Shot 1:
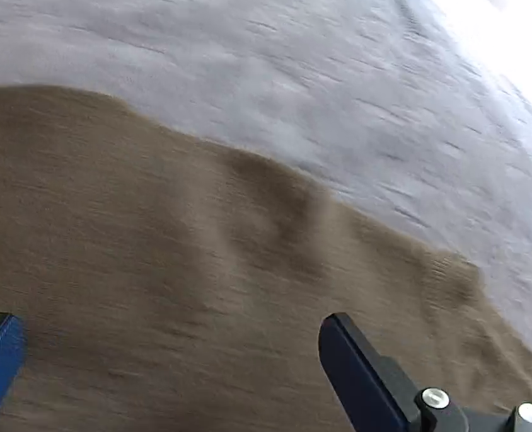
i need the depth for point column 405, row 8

About 438 mm.

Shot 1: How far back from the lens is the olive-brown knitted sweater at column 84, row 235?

111 mm or so.

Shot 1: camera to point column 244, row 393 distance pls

Point column 244, row 393 sits about 110 mm away.

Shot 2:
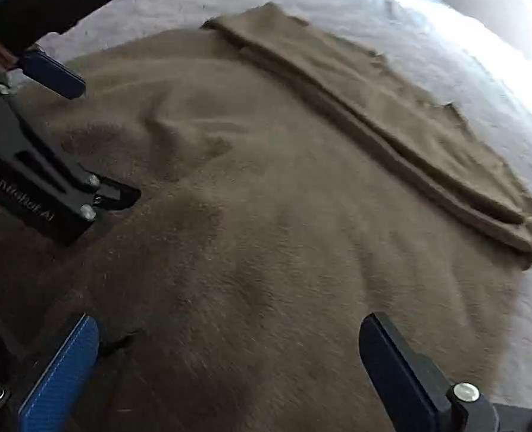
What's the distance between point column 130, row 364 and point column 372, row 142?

Around 245 mm, point to point.

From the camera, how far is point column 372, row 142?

The camera is 292 mm from point column 372, row 142.

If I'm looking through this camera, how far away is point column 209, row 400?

About 138 mm from the camera.

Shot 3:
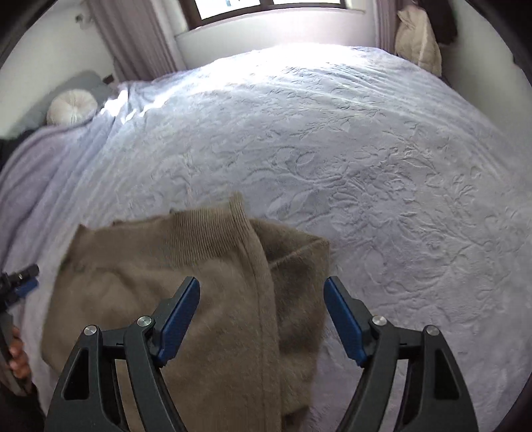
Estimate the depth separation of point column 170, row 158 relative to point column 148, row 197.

48 mm behind.

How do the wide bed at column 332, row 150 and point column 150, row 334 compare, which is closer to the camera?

Point column 150, row 334 sits closer.

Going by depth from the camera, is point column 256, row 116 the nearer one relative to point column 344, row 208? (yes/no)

no

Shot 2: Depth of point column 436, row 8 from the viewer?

About 1078 mm from the camera.

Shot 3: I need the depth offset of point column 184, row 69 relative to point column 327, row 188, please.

Point column 184, row 69 is farther by 998 mm.

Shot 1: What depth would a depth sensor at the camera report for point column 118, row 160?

It's roughly 128 mm from the lens.

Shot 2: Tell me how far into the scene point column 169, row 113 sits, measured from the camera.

242 mm, roughly.

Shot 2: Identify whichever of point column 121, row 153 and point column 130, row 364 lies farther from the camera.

The more distant is point column 121, row 153.

